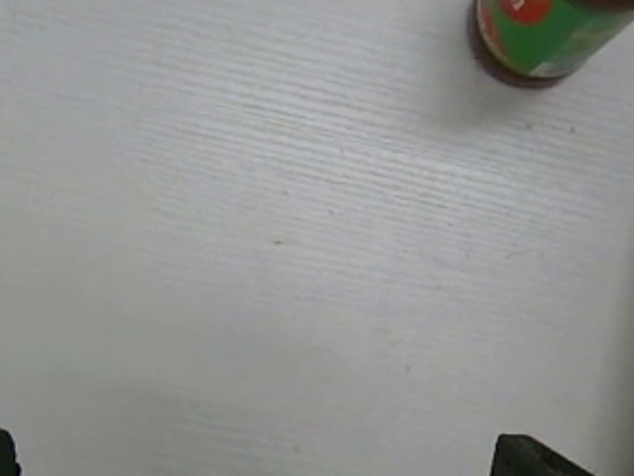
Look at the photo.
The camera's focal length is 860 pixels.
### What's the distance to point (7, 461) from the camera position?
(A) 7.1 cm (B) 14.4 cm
B

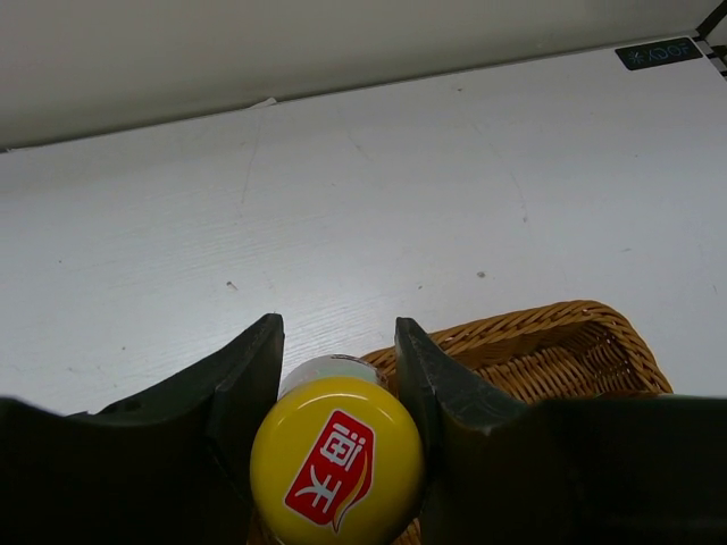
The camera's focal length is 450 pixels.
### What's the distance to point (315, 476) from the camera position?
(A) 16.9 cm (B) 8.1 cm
B

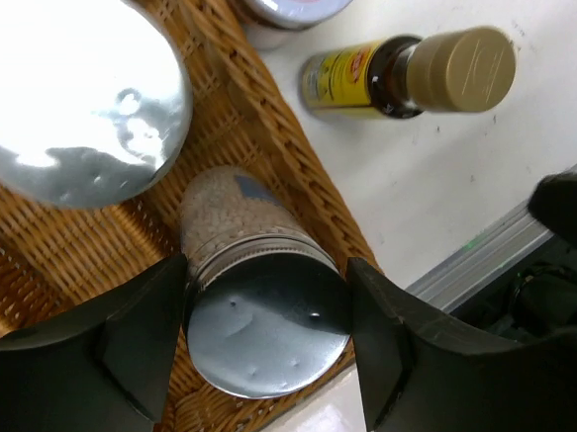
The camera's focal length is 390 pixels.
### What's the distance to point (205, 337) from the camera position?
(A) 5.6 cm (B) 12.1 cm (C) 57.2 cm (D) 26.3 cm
B

